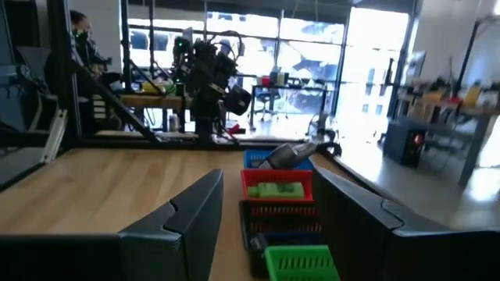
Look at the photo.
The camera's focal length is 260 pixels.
left-right and up-down from the gripper axis to the black basket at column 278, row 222 ... 1.4 inches right, then 8.1 inches down
distance from camera to the black basket ... 15.7 inches
